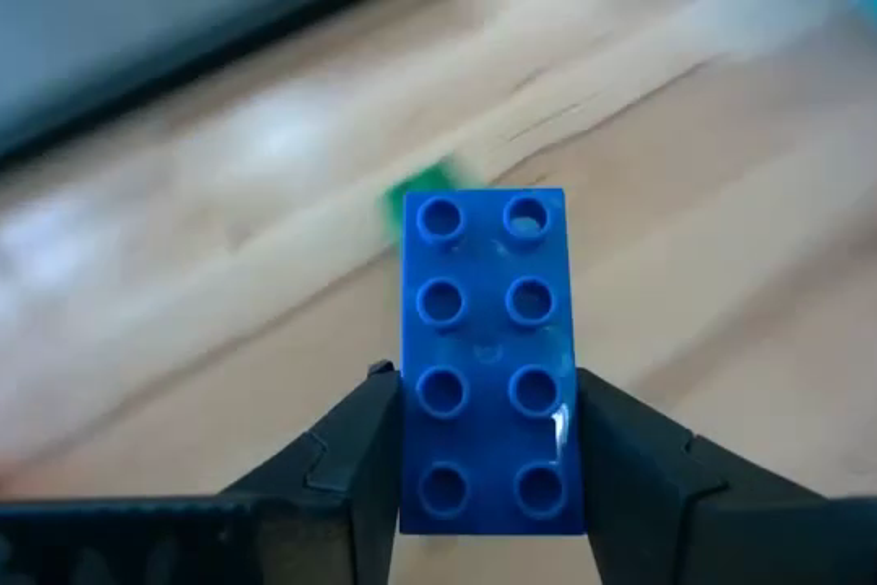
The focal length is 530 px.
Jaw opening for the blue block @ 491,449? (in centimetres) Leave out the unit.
3.1
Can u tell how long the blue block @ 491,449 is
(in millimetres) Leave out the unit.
61
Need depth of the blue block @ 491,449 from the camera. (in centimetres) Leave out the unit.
8.9
